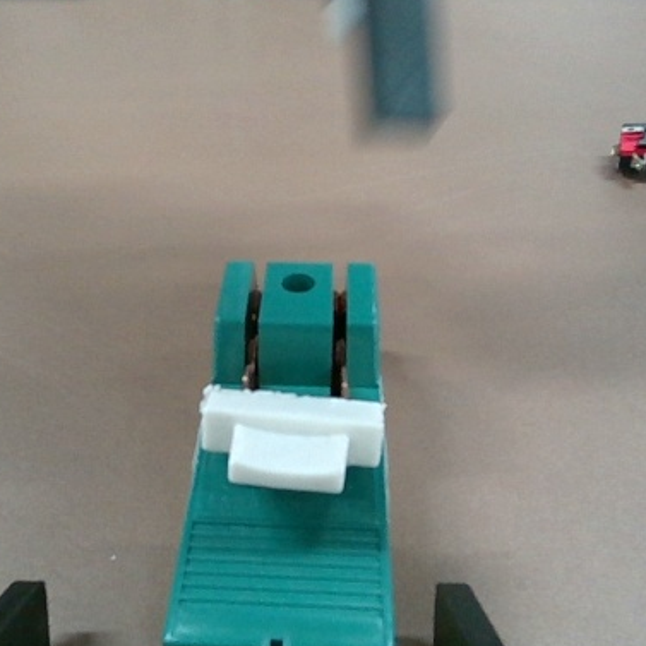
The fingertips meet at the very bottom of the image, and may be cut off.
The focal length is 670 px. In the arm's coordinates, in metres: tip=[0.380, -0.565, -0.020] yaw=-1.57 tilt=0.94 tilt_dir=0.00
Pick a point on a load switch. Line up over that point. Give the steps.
Load switch: at (280, 545)
Going straight down, the gripper lands at: (239, 623)
Error right in the image ~ 0.011 m
Error up in the image ~ -0.005 m (as if seen from straight overhead; perspective puts the point's pixel above the landing spot)
Image right, in the arm's axes = (cos(yaw), sin(yaw)) = (cos(-1.57), sin(-1.57)) = (0.001, -1.000)
Image up, in the arm's axes = (-sin(yaw), cos(yaw)) = (1.000, 0.001)
Move = error right * image right + error up * image up = 0.011 * (0.001, -1.000) + (-0.005) * (1.000, 0.001) = (-0.005, -0.011) m
New position = tip + move = (0.380, -0.565) + (-0.005, -0.011) = (0.375, -0.576) m
Distance to move = sqrt((-0.005)**2 + (-0.011)**2) = 0.012 m
Lined up before the move (within 0.02 m)? 0.012 < 0.02, so yes
